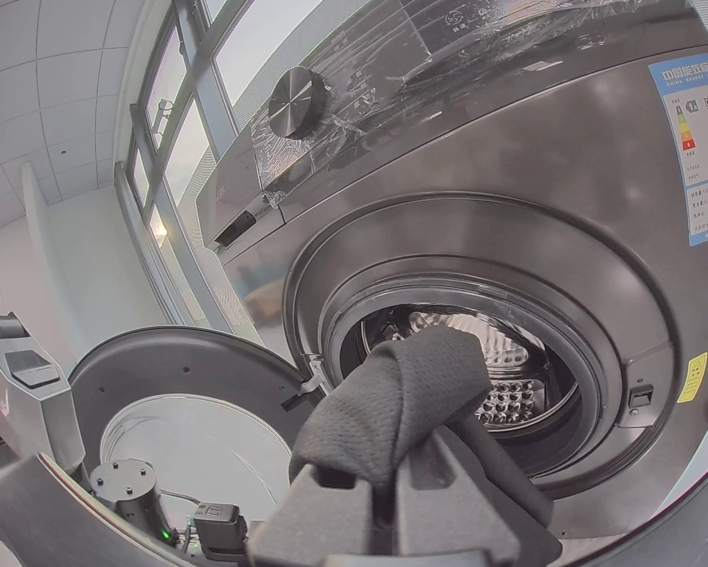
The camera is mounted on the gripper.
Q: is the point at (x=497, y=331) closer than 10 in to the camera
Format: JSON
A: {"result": false}
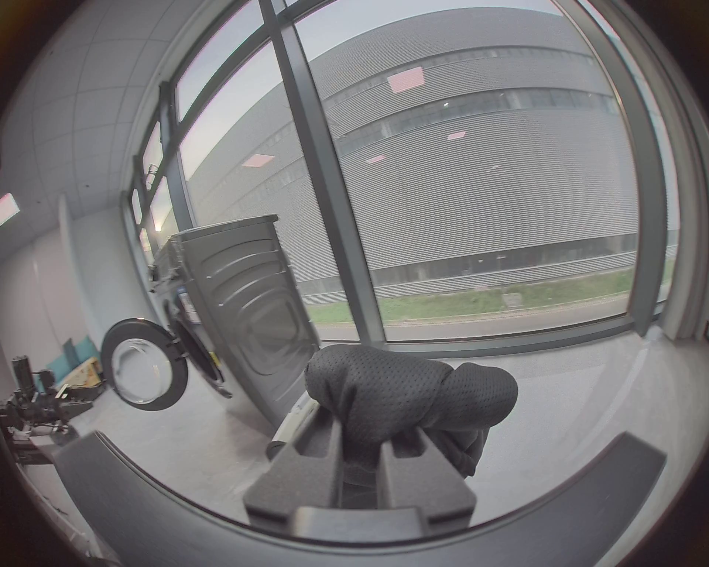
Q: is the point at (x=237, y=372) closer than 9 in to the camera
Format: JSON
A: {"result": false}
